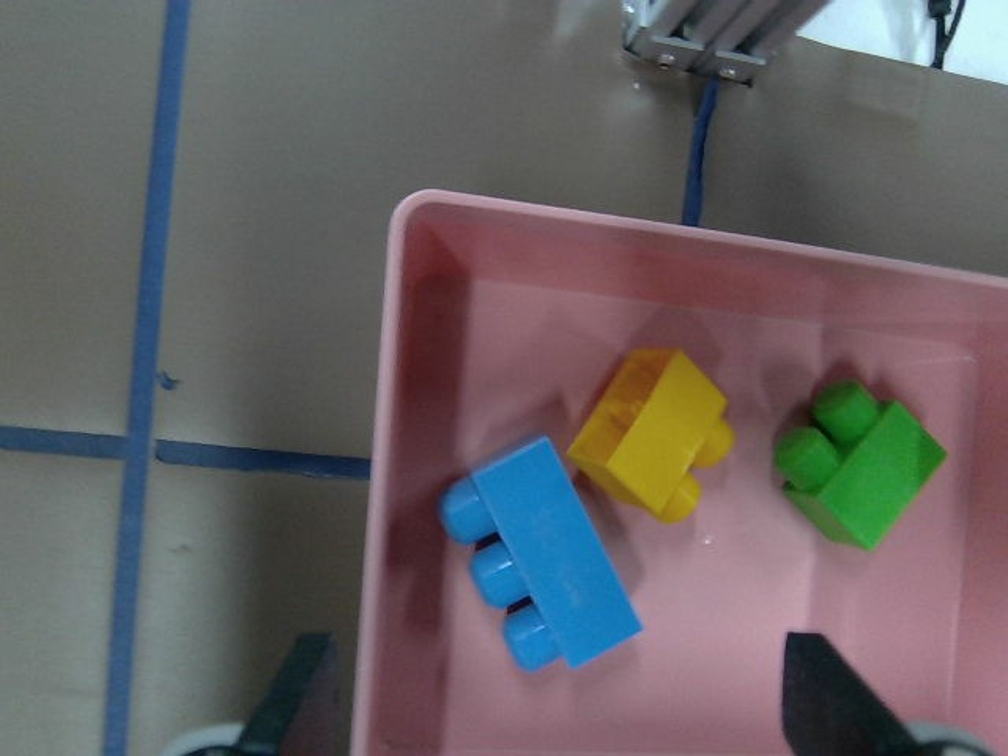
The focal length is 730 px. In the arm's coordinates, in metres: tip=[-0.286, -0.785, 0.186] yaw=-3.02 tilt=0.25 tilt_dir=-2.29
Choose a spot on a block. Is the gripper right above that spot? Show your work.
Block: pixel (541, 566)
Where the gripper would land: (473, 533)
Offset right in the picture ~ 0.028 m
Offset up in the picture ~ -0.015 m
Picture right, in the arm's axes = (cos(yaw), sin(yaw)) = (cos(-3.02), sin(-3.02)) = (-0.993, -0.121)
Picture up, in the arm's axes = (-sin(yaw), cos(yaw)) = (0.121, -0.993)
Move = offset right * picture right + offset up * picture up = 0.028 * (-0.993, -0.121) + (-0.015) * (0.121, -0.993) = (-0.030, 0.012) m
Goal = tip + move = (-0.286, -0.785) + (-0.030, 0.012) = (-0.316, -0.773) m
Length of the move = sqrt((-0.030)**2 + 0.012**2) = 0.032 m
Lined up (within 0.02 m)? 0.032 >= 0.02, so no
